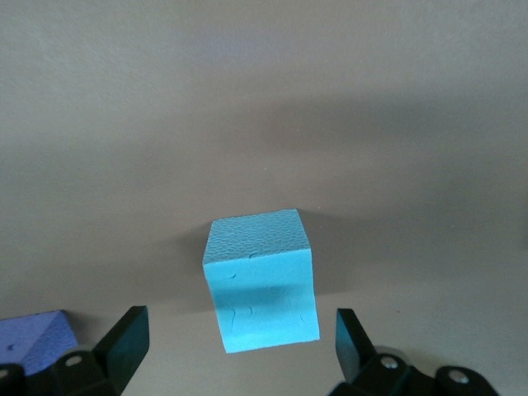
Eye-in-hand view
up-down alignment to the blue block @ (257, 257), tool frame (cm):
2.7 up
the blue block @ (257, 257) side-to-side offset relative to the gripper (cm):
0.7 right
